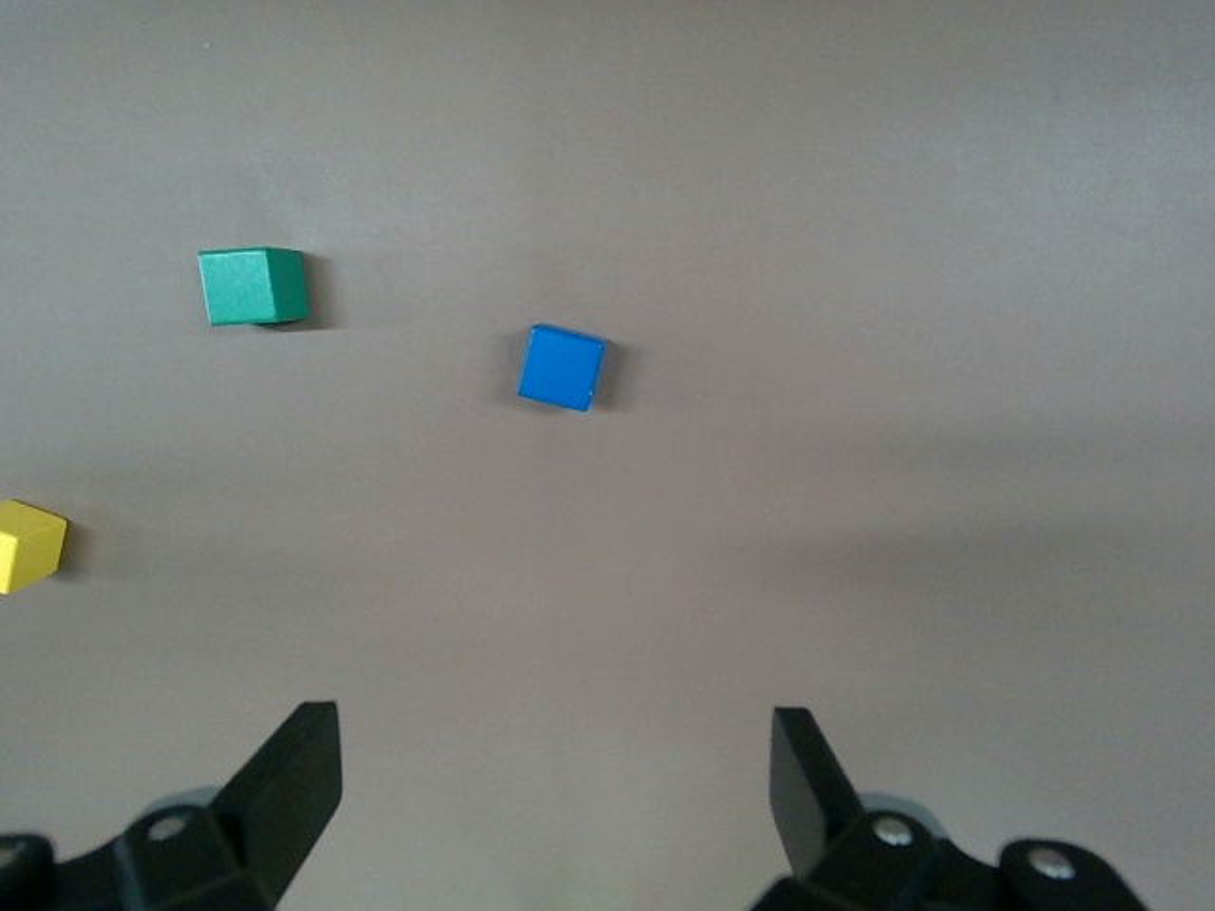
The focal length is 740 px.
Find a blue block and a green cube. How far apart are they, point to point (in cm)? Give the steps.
Blue block: pixel (562, 359), depth ≈ 49.7 cm
Green cube: pixel (255, 283), depth ≈ 49.7 cm
Gap in the image plane ≈ 21.6 cm
Depth gap = 49.7 - 49.7 = 0.0 cm
Distance = √(gap in the image plane² + depth gap²) = √(21.6² + 0.0²) = 21.6 cm
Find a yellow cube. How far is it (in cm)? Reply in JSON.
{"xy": [31, 532], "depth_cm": 56.0}
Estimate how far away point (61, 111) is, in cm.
52.4
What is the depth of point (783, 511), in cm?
56.5
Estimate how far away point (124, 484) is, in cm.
58.6
